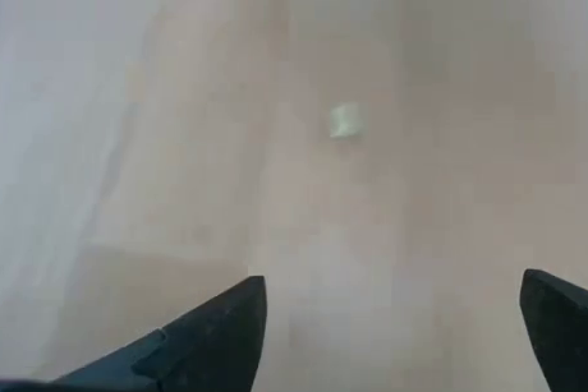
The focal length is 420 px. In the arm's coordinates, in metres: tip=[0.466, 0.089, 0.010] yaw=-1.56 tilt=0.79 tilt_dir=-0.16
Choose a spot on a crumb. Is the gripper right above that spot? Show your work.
Crumb: pixel (347, 122)
Spot straight below the gripper: (383, 309)
Offset right in the picture ~ -0.010 m
Offset up in the picture ~ 0.063 m
Picture right, in the arm's axes = (cos(yaw), sin(yaw)) = (cos(-1.56), sin(-1.56)) = (0.011, -1.000)
Picture up, in the arm's axes = (-sin(yaw), cos(yaw)) = (1.000, 0.011)
Move = offset right * picture right + offset up * picture up = -0.010 * (0.011, -1.000) + 0.063 * (1.000, 0.011) = (0.063, 0.011) m
Target = tip + move = (0.466, 0.089) + (0.063, 0.011) = (0.529, 0.100) m
Length of the move = sqrt(0.063**2 + 0.011**2) = 0.064 m
Lined up (within 0.02 m)? 0.064 >= 0.02, so no
